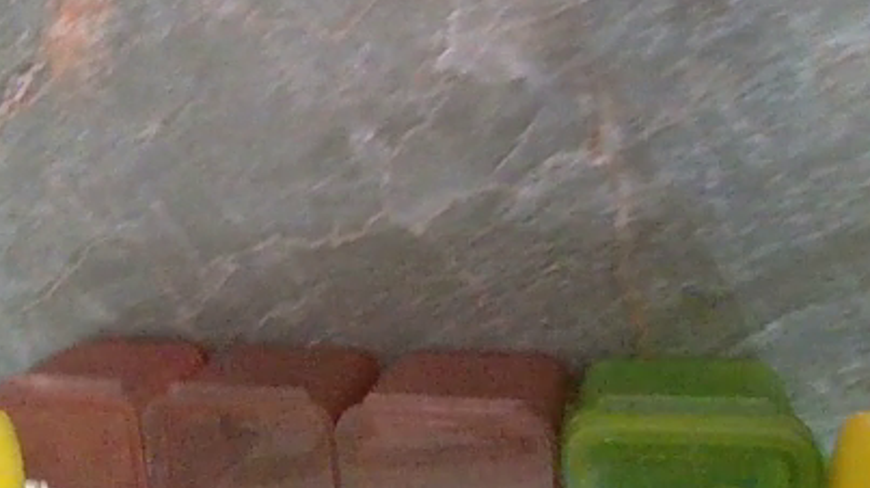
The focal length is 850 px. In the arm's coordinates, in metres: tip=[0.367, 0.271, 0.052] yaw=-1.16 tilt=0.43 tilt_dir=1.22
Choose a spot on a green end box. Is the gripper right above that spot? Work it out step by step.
Green end box: at (689, 456)
Going straight down, the gripper lands at: (459, 399)
Gap right in the picture ≈ 0.028 m
Gap up in the picture ≈ -0.001 m
Picture right, in the arm's axes = (cos(yaw), sin(yaw)) = (cos(-1.16), sin(-1.16)) = (0.399, -0.917)
Picture up, in the arm's axes = (-sin(yaw), cos(yaw)) = (0.917, 0.399)
Move = gap right × picture right + gap up × picture up = 0.028 × (0.399, -0.917) + (-0.001) × (0.917, 0.399) = (0.010, -0.026) m
Goal = tip + move = (0.367, 0.271) + (0.010, -0.026) = (0.377, 0.245) m
Distance to move = √(0.010² + (-0.026)²) = 0.028 m
Lined up (within 0.02 m)? 0.028 ≥ 0.02, so no
